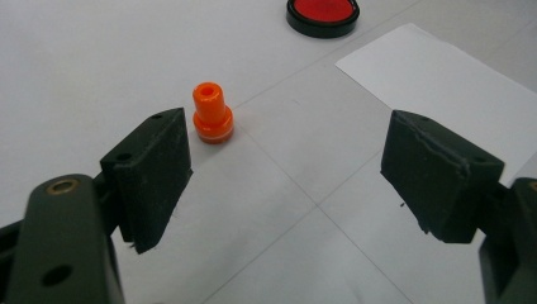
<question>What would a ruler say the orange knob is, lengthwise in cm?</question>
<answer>4 cm</answer>
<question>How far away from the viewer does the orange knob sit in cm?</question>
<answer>17 cm</answer>
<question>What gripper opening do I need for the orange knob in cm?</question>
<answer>2 cm</answer>
